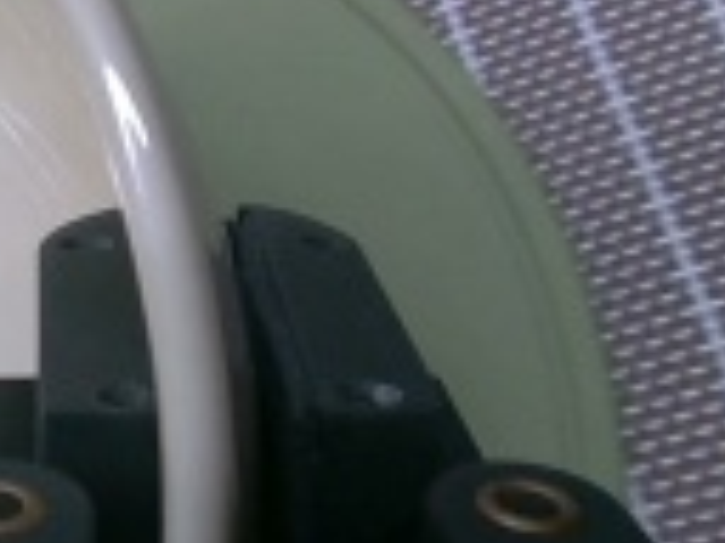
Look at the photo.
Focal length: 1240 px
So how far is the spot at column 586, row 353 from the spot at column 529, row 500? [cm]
Approx. 5.9 cm
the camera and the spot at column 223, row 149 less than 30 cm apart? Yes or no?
Yes
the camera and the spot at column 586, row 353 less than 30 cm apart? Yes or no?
Yes
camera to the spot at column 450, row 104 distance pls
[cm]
Approx. 13.9 cm
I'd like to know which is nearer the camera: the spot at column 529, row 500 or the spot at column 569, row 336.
The spot at column 529, row 500
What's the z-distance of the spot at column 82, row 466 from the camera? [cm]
Approx. 7.4 cm
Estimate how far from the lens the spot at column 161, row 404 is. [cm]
Approx. 7.7 cm
